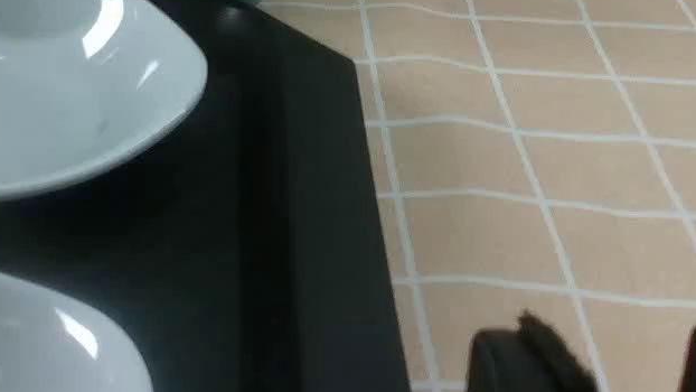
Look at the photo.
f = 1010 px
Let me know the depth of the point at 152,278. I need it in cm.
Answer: roughly 29.3cm
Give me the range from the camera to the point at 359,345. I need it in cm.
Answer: roughly 25.2cm
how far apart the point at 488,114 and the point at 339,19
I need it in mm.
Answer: roughly 80mm
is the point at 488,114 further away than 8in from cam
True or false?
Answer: true
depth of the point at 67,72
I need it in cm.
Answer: roughly 35.3cm
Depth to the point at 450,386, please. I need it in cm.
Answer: roughly 28.7cm
